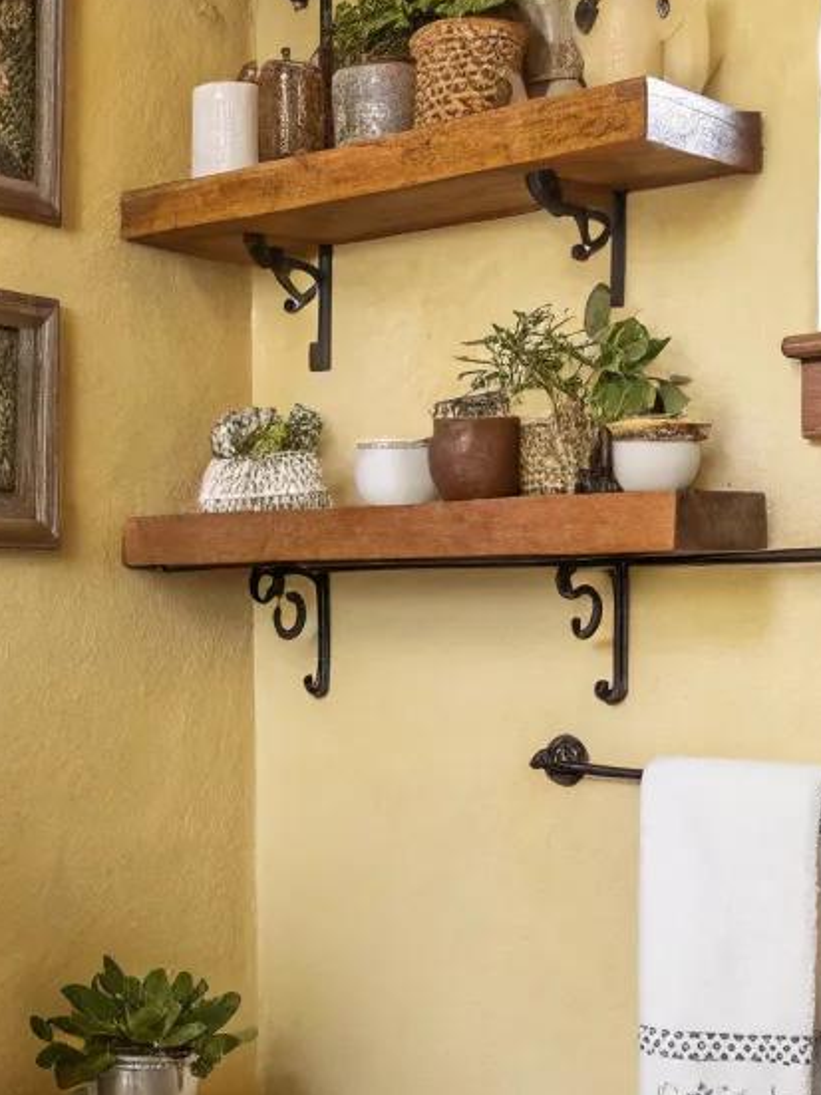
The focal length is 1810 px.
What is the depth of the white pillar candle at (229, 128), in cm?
210.2
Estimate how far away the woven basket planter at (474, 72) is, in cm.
186.7
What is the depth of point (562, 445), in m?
1.816
